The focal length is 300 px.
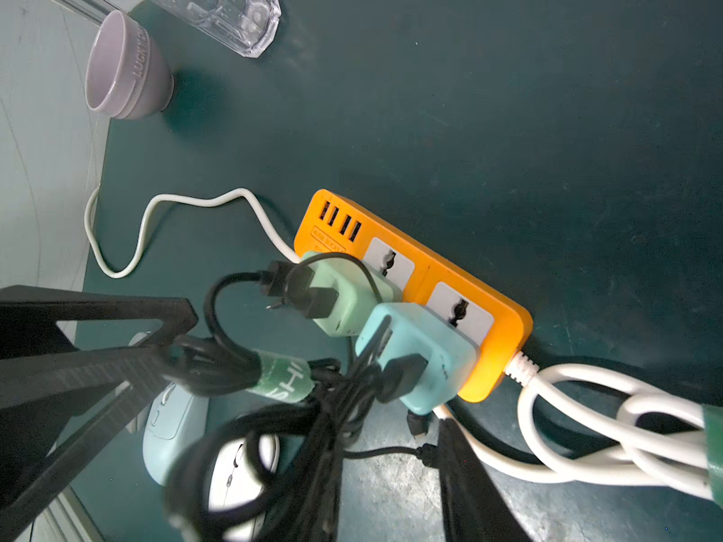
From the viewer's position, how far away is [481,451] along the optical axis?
167 millimetres

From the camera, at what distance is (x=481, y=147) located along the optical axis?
0.619 feet

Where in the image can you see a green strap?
(282,376)

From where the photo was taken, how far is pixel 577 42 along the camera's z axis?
162mm

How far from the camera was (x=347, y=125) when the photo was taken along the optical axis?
0.838ft

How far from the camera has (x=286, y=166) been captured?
295mm

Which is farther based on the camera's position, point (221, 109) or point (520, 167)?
point (221, 109)

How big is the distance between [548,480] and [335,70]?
0.314 metres

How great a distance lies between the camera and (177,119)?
43.0 cm

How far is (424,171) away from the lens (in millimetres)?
210

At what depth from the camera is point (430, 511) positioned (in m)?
0.188

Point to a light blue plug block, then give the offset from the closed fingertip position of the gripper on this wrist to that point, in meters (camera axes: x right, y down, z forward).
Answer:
(448,349), offset (0.030, -0.017, 0.034)

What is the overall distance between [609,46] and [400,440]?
0.250 metres

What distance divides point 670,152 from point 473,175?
3.73 inches

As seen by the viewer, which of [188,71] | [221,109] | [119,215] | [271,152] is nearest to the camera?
[271,152]

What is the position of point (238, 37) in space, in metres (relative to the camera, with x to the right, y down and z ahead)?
(-0.123, -0.220, 0.312)

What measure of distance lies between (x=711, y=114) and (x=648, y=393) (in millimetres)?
124

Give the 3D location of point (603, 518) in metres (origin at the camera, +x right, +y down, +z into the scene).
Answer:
(0.118, 0.112, 0.141)

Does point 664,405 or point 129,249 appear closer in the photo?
point 664,405
